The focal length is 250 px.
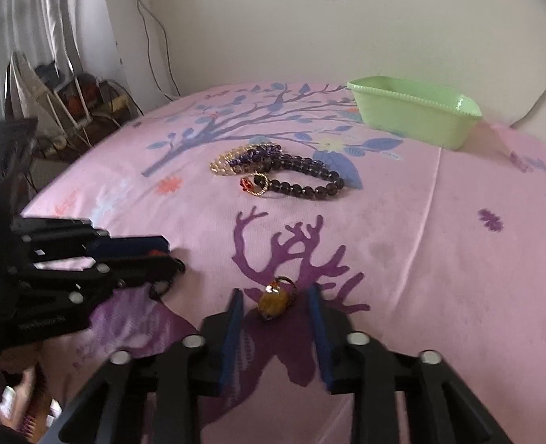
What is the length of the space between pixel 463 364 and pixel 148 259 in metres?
0.184

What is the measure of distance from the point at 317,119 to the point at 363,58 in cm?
21.3

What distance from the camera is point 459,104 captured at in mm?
264

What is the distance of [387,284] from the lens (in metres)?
0.122

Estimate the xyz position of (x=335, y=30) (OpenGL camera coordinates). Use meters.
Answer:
(0.117, 0.368, -0.354)

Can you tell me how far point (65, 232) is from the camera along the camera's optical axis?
0.126 meters

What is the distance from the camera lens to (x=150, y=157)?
300 mm

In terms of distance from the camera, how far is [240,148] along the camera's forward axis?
0.258 metres

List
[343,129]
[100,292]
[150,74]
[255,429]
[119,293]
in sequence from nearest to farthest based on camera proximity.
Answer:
[255,429] → [100,292] → [119,293] → [343,129] → [150,74]

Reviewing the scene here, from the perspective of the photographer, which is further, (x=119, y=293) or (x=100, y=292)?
(x=119, y=293)

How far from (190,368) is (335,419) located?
0.067 metres

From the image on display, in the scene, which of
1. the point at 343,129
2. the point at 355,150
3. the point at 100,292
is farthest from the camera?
the point at 343,129

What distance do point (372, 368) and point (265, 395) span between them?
0.187 feet

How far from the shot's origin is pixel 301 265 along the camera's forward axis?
0.460ft

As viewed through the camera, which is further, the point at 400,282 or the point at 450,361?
the point at 400,282

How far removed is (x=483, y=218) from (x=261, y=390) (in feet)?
0.649

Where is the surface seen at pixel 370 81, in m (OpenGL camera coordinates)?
(0.152, 0.222, -0.317)

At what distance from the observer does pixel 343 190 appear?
18.6 cm

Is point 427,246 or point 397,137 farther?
point 397,137

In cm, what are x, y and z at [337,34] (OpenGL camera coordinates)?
(12.2, 36.2, -35.6)

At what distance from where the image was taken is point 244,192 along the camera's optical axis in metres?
0.202

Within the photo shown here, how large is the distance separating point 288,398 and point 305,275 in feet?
0.224

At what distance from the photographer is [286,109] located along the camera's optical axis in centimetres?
35.6
